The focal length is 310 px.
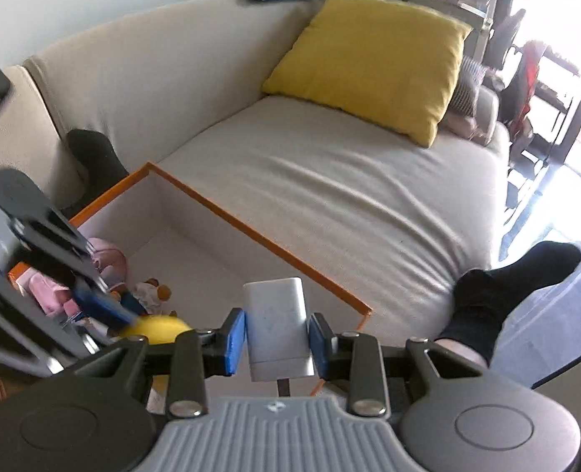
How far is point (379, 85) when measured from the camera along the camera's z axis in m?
0.609

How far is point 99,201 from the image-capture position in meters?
0.295

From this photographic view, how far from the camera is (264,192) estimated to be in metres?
0.448

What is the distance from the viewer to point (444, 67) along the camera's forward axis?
22.90 inches

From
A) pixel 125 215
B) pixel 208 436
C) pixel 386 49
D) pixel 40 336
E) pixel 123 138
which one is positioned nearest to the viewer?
pixel 208 436

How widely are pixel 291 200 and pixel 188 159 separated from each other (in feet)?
0.685

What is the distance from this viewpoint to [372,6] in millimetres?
646

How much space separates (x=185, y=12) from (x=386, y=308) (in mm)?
699

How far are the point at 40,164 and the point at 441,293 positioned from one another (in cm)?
63.6

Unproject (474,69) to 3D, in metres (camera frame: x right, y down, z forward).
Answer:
(0.527, -0.477, 0.677)

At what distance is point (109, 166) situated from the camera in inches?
16.31

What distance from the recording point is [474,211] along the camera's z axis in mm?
471

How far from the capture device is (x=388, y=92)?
60.1cm

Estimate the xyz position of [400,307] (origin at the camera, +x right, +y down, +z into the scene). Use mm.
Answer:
(129, 84, 343)

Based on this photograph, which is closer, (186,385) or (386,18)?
(186,385)

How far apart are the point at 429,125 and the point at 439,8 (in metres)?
0.515

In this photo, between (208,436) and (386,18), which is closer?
(208,436)

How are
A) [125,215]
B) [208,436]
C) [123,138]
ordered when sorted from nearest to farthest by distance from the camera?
[208,436] → [125,215] → [123,138]

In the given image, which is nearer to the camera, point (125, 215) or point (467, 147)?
point (125, 215)

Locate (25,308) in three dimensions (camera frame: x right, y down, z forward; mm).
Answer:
(-120, 32, 100)

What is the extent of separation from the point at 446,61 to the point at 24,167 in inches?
34.64

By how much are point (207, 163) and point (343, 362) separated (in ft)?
1.529

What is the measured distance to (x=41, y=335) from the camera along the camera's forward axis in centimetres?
10.5
